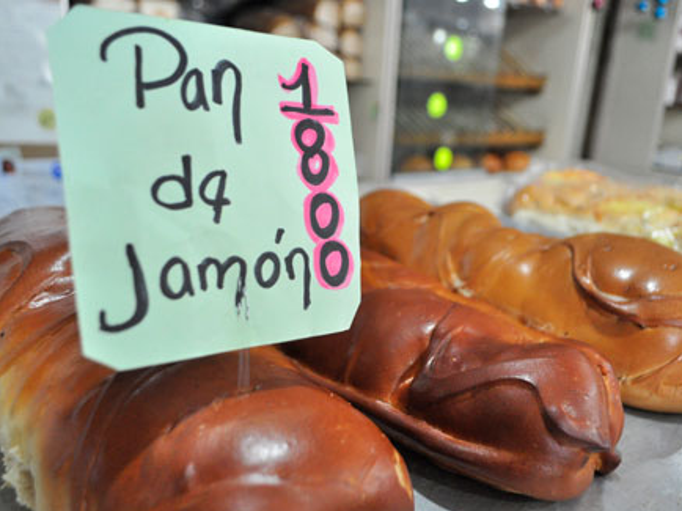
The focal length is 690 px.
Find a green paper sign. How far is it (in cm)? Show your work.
Position in the image: (203, 186)
Opposite edges: (143, 16), (256, 343)
Apparent span = √((256 - 143)² + (343 - 16)²) = 346 px
Physical span ≈ 10.8 cm
Distance = focal length · physical span / apparent span = 690 · 10.8 / 346 = 21.5 cm
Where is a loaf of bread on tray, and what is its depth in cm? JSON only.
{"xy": [579, 294], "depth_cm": 36.4}
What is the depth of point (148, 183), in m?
0.207
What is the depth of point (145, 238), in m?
0.206
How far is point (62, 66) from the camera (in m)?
0.195
